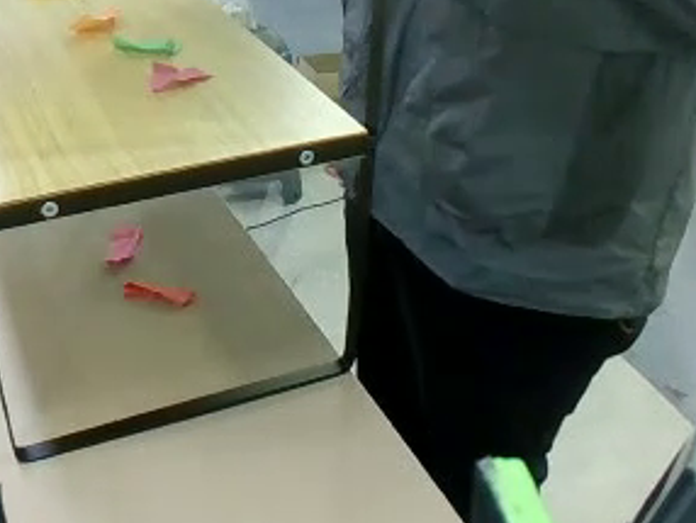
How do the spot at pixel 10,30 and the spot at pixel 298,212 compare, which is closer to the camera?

spot at pixel 10,30

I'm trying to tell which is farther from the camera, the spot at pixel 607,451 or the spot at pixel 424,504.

spot at pixel 607,451

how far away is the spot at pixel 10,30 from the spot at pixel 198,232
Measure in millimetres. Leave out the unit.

206

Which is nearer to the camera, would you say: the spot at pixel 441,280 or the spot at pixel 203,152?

spot at pixel 203,152

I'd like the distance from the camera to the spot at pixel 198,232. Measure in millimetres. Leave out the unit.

650

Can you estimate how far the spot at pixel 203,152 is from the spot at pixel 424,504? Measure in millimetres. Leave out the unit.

216

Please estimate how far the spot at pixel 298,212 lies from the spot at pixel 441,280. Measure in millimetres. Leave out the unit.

1644

